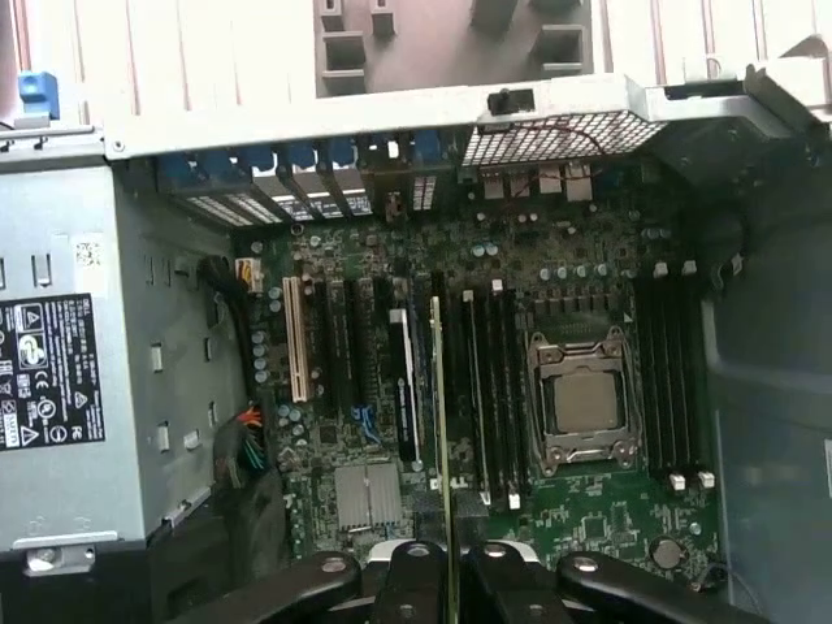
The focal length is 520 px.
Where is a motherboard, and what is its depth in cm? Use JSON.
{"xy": [553, 410], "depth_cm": 36.2}
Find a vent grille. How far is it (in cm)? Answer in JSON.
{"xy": [567, 137], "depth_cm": 28.9}
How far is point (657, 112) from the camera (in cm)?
23.2
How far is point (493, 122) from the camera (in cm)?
21.9
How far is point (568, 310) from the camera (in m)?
0.361
